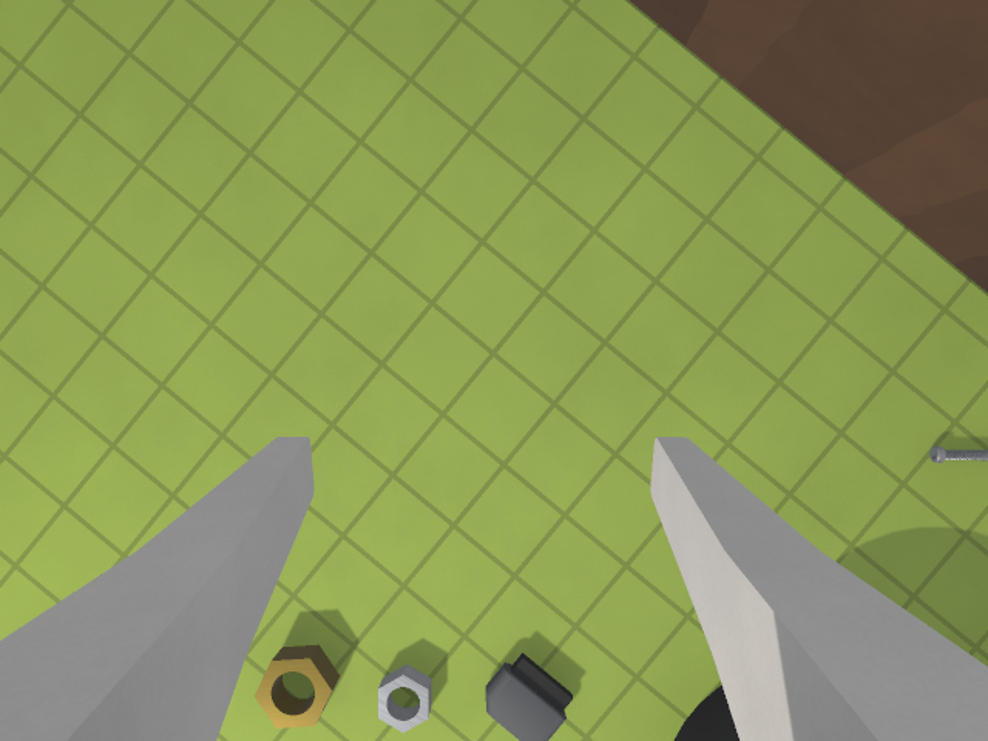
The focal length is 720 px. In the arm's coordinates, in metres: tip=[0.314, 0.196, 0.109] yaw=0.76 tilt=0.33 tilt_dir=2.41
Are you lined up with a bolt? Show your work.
Bolt: pixel (956, 454)
Where the gripper would land: (492, 424)
Error right in the image ≈ 0.177 m
Error up in the image ≈ -0.011 m
Image right, in the arm's axes = (cos(yaw), sin(yaw)) = (cos(0.76), sin(0.76)) = (0.725, 0.689)
Image up, in the arm's axes = (-sin(yaw), cos(yaw)) = (-0.689, 0.725)
Move = error right × image right + error up × image up = 0.177 × (0.725, 0.689) + (-0.011) × (-0.689, 0.725) = (0.136, 0.114) m
New position = tip + move = (0.314, 0.196) + (0.136, 0.114) = (0.450, 0.310) m
Distance to move = √(0.136² + 0.114²) = 0.177 m
Lined up (within 0.02 m)? 0.177 ≥ 0.02, so no
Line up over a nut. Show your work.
Nut: pixel (397, 712)
Where the gripper would land: (492, 424)
Error right in the image ≈ -0.037 m
Error up in the image ≈ -0.111 m
Image right, in the arm's axes = (cos(yaw), sin(yaw)) = (cos(0.76), sin(0.76)) = (0.725, 0.689)
Image up, in the arm's axes = (-sin(yaw), cos(yaw)) = (-0.689, 0.725)
Move = error right × image right + error up × image up = -0.037 × (0.725, 0.689) + (-0.111) × (-0.689, 0.725) = (0.050, -0.106) m
New position = tip + move = (0.314, 0.196) + (0.050, -0.106) = (0.364, 0.090) m
Distance to move = √(0.050² + (-0.106)²) = 0.117 m
Lined up to begin with (within 0.02 m)? 0.117 ≥ 0.02, so no
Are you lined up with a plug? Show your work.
Plug: pixel (527, 700)
Where the gripper would land: (492, 424)
Error right in the image ≈ 0.013 m
Error up in the image ≈ -0.104 m
Image right, in the arm's axes = (cos(yaw), sin(yaw)) = (cos(0.76), sin(0.76)) = (0.725, 0.689)
Image up, in the arm's axes = (-sin(yaw), cos(yaw)) = (-0.689, 0.725)
Move = error right × image right + error up × image up = 0.013 × (0.725, 0.689) + (-0.104) × (-0.689, 0.725) = (0.081, -0.066) m
New position = tip + move = (0.314, 0.196) + (0.081, -0.066) = (0.395, 0.130) m
Distance to move = √(0.081² + (-0.066)²) = 0.104 m
Lined up (within 0.02 m)? 0.104 ≥ 0.02, so no
